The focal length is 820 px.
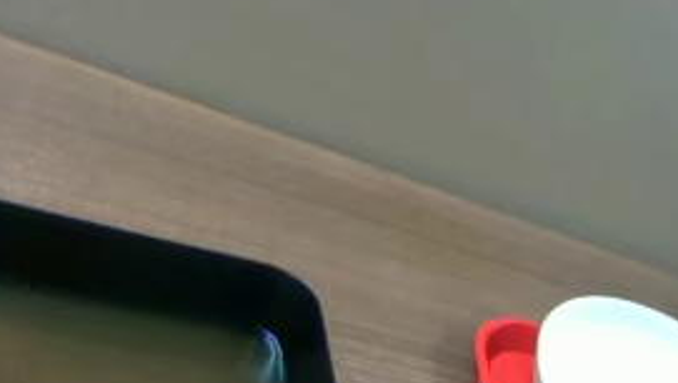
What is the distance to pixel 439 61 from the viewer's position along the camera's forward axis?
0.60 meters

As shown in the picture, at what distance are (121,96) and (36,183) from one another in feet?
0.46

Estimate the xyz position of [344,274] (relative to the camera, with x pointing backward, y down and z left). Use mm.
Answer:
(-474, 49, -4)

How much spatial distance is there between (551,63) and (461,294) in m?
0.20

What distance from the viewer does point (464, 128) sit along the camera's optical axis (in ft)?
2.05

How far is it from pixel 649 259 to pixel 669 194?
0.07 metres

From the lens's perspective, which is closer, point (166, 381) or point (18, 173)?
point (166, 381)

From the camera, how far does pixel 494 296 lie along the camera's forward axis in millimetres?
520

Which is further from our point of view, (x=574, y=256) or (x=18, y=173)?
(x=574, y=256)

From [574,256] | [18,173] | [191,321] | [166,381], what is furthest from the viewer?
[574,256]

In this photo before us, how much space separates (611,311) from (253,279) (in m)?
0.24

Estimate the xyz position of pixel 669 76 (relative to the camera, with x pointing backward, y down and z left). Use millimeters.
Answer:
(-613, -88, -254)

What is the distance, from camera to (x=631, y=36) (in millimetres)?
596

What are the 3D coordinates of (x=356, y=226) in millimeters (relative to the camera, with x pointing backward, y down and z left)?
(-529, 23, -13)

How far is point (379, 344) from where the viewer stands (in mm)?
426

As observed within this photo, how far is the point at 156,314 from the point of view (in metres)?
0.36

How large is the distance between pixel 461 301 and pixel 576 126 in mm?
208

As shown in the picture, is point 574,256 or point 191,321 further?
point 574,256

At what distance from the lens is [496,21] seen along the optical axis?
587 millimetres

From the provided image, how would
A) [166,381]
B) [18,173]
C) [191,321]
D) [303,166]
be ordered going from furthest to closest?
[303,166] > [18,173] > [191,321] > [166,381]

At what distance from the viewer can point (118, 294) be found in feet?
1.18

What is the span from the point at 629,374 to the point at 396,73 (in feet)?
0.88

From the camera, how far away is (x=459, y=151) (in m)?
0.64
